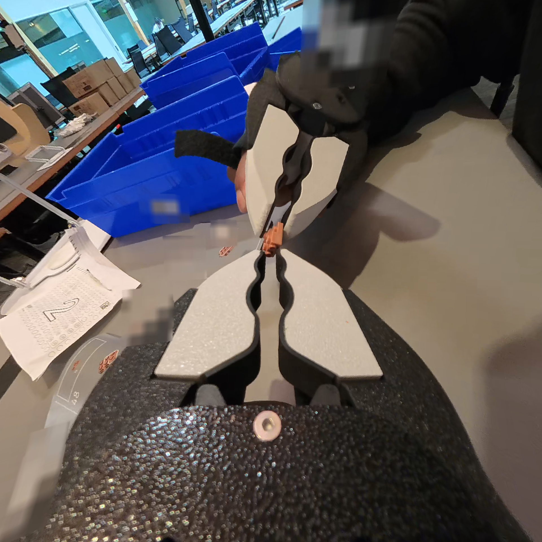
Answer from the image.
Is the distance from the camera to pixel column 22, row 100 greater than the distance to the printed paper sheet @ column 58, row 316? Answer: yes
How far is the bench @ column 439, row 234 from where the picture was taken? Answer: around 0.205m
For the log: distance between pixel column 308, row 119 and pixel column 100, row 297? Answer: around 0.325m
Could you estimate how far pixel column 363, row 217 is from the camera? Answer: around 0.246m
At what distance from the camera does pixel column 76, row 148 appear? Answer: around 1.491m
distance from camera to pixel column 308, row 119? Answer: around 0.170m
